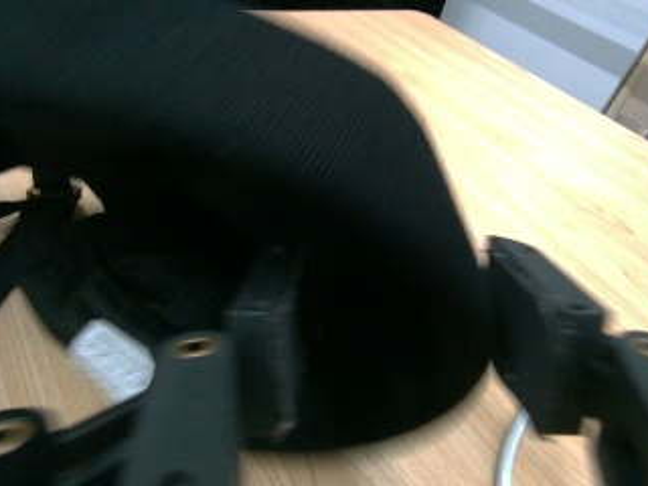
Euclidean the white label at 110,359–the point at 183,450 ... 5.1 in.
estimated depth of the point at 341,189 ... 2.7 in.
which farther the white label at 110,359 vs the point at 183,450 ... The white label at 110,359.
the point at 266,347 camera range ... 2.8 in.
farther one between the point at 442,126 and the point at 474,191 ... The point at 442,126.
the point at 545,225-the point at 606,120 closer to camera ... The point at 545,225.
est. distance the point at 474,191 to the point at 545,225 ... 2.1 in.
distance the point at 266,347 to the point at 606,120 ... 19.9 in.
